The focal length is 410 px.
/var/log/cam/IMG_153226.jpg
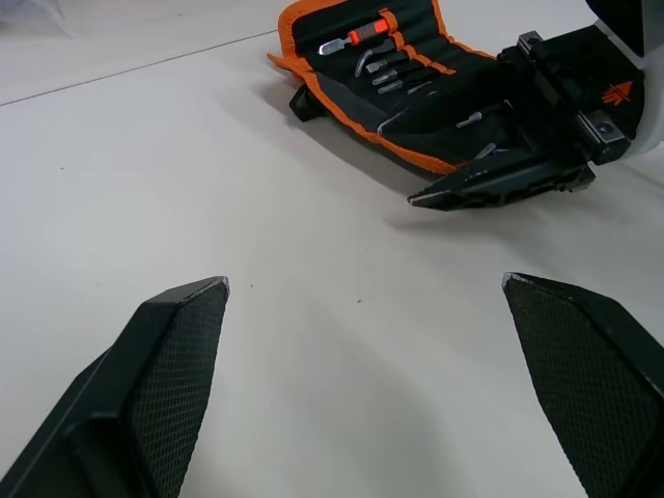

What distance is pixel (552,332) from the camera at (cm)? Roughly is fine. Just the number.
8

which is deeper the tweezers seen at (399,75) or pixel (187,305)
tweezers seen at (399,75)

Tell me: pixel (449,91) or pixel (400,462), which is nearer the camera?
pixel (400,462)

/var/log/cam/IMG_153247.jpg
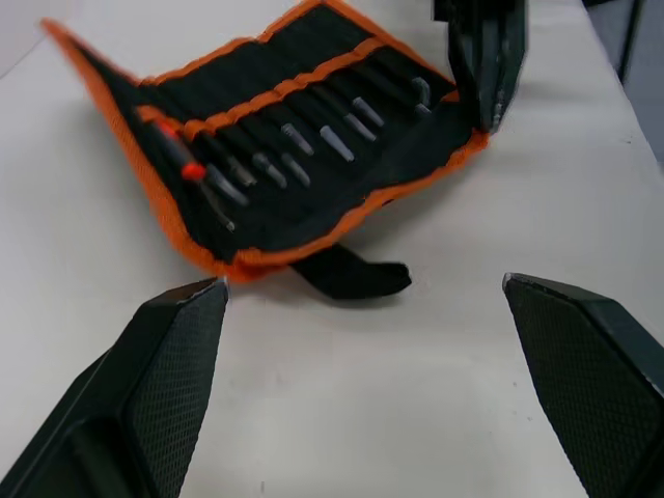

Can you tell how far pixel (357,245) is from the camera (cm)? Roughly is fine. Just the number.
19

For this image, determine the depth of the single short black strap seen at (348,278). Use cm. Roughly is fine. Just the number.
17

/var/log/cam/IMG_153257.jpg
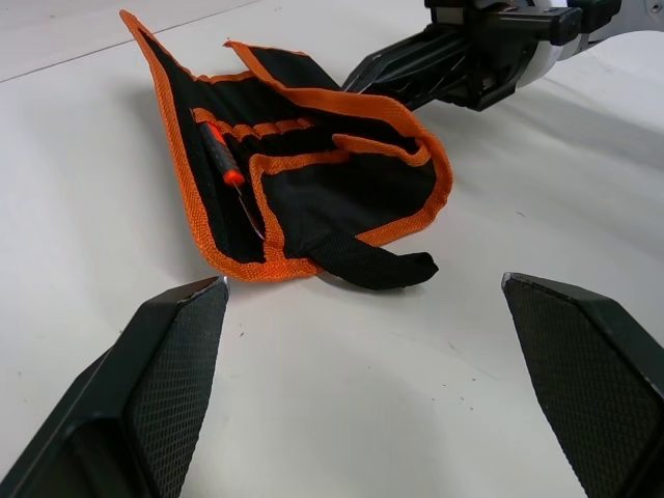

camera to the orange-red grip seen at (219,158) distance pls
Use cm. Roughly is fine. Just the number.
20

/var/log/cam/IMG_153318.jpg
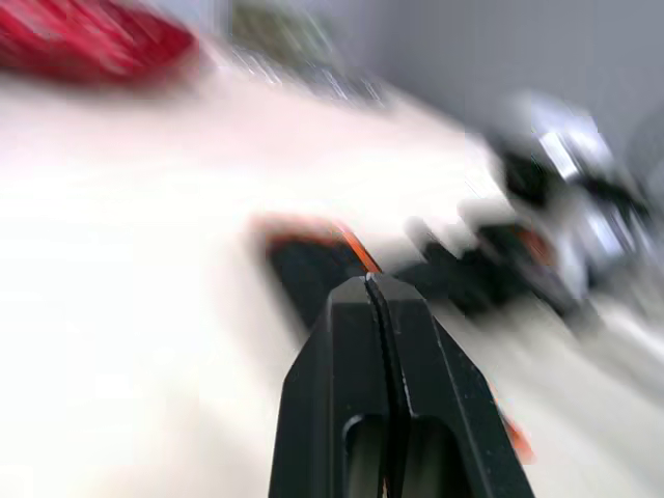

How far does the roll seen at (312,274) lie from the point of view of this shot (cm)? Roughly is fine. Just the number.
21

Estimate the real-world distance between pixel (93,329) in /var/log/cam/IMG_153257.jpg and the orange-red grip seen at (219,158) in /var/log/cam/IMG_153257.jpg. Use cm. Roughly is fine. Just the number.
9

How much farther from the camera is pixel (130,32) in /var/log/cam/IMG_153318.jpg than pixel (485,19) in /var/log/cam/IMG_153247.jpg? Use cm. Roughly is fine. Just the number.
21

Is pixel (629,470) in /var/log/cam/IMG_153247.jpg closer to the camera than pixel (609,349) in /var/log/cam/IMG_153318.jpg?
Yes.

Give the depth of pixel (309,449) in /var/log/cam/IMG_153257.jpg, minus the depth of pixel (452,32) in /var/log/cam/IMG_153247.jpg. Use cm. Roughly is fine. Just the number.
-7

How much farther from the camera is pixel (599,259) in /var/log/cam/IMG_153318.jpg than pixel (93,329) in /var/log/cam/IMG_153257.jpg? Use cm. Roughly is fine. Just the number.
4

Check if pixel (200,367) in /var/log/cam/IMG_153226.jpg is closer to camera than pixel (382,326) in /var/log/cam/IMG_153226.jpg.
Yes.

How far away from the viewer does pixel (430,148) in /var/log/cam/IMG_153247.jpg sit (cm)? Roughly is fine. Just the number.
19

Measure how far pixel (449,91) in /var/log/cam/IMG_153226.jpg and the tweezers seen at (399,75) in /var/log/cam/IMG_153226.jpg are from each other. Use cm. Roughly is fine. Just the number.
8

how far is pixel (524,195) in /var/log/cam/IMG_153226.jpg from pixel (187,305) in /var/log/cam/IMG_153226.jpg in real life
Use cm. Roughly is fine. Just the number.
17

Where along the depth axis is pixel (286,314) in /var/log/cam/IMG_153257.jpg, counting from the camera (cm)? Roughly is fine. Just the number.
17

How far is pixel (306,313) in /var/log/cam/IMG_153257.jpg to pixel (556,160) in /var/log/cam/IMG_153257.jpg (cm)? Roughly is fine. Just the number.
21

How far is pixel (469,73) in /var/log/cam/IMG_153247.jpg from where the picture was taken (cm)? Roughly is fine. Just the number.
19

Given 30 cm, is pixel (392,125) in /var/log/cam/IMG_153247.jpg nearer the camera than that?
Yes.

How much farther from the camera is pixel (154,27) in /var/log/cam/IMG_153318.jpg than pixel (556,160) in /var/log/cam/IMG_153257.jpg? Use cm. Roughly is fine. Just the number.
14

